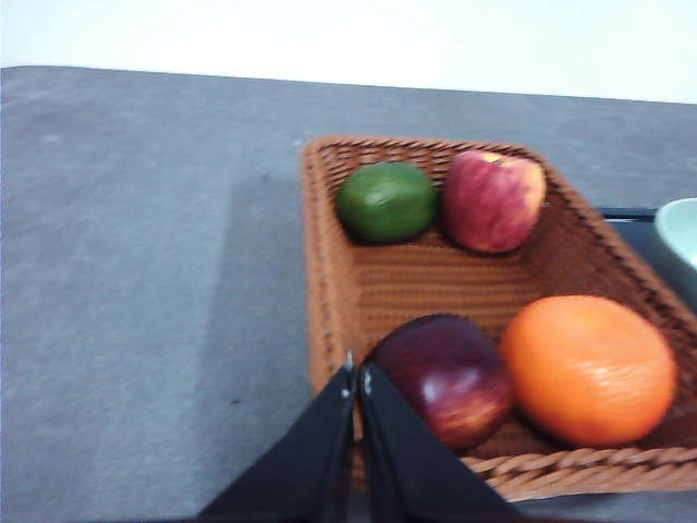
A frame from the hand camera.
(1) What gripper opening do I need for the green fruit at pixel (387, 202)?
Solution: My estimate is 7.5 centimeters.
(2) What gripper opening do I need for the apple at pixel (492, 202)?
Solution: My estimate is 6.9 centimeters.
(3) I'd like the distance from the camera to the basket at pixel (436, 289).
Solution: Maybe 33.8 centimeters.
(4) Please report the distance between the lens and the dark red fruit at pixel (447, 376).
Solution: Approximately 20.5 centimeters.
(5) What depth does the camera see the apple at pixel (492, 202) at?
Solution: That's 33.5 centimeters.
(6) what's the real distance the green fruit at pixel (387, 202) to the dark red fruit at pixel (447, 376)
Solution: 16.3 centimeters or so.
